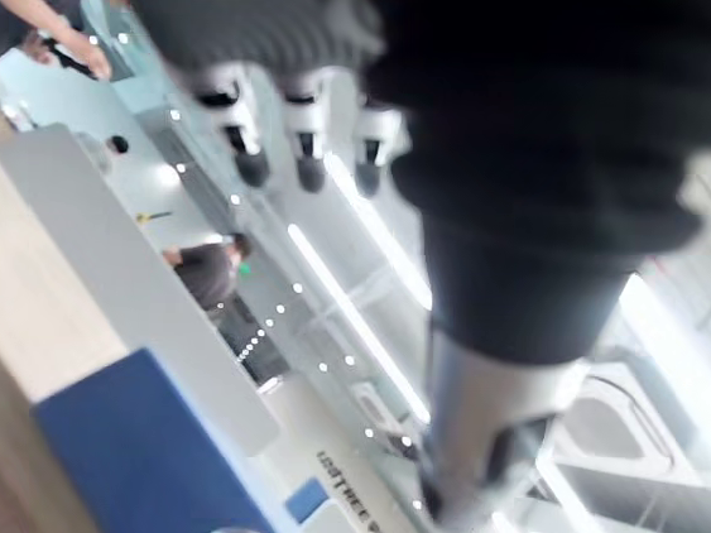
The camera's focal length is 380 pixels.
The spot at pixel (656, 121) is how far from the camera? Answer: I'd say 5.6 cm.
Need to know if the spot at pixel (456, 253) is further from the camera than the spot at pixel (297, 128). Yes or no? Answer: no
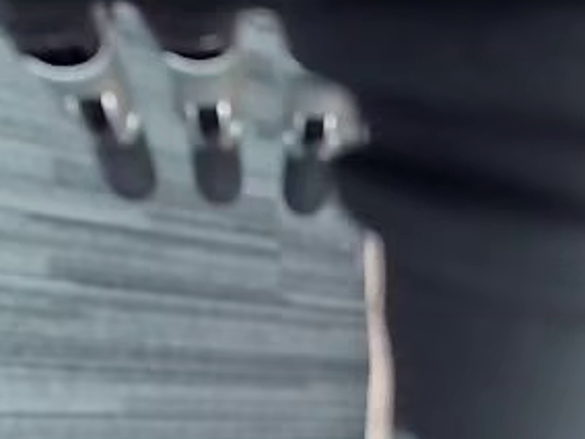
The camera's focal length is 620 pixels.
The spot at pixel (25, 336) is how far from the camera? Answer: I'd say 57.9 cm.
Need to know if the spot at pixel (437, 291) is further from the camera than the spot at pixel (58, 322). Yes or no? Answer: no
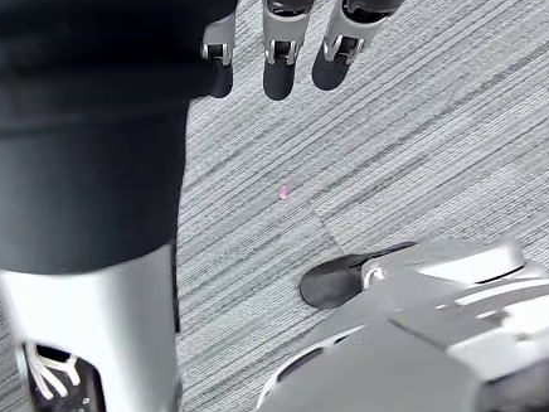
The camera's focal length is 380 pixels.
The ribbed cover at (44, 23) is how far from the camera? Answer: I'd say 3.8 cm.
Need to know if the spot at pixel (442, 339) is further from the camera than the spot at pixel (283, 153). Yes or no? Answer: no
